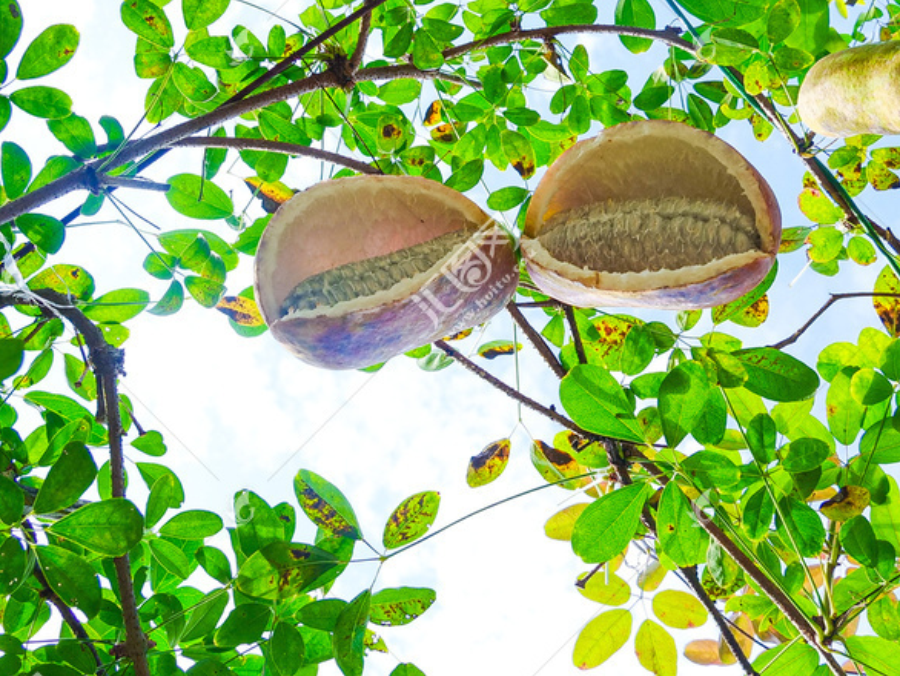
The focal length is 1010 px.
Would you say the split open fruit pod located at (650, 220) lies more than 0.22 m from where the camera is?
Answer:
Yes
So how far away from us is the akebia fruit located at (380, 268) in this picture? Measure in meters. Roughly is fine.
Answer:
Depth: 0.34 m.
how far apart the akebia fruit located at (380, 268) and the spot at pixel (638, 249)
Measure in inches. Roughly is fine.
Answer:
The distance is about 4 in.
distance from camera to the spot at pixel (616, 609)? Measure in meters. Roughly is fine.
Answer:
Looks like 0.49 m.
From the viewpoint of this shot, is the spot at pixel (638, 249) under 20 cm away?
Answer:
No
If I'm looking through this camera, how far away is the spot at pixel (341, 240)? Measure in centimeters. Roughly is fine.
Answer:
I'd estimate 34 cm.
